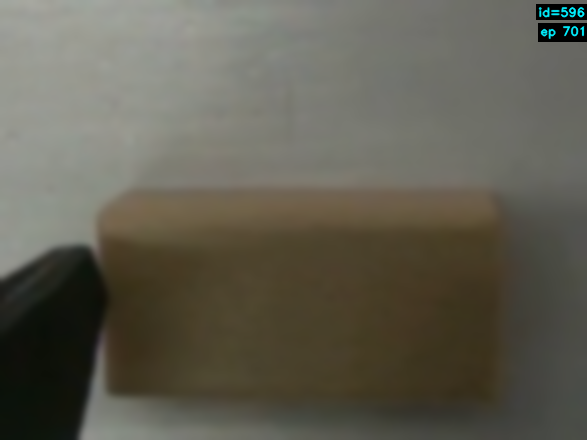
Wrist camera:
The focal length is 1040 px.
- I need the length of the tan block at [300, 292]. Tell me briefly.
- Best guess, 2.2 inches.
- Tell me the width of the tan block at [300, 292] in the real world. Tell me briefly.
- I'd estimate 1.2 inches.
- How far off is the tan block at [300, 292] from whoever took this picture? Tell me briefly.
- 5.7 inches or so.
